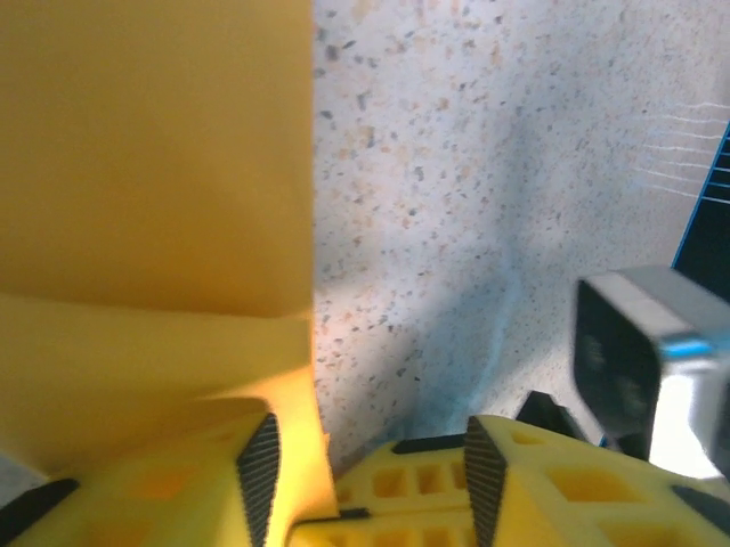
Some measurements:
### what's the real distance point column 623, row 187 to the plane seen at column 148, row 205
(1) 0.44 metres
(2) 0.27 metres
2

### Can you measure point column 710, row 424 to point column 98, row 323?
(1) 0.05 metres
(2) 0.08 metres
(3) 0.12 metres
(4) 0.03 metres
3

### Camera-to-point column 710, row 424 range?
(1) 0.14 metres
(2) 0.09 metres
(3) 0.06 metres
2

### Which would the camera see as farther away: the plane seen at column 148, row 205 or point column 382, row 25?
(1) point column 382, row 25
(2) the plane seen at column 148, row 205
1

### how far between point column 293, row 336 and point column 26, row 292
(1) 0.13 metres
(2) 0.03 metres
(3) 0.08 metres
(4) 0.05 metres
4

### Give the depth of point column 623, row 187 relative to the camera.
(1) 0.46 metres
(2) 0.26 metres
2

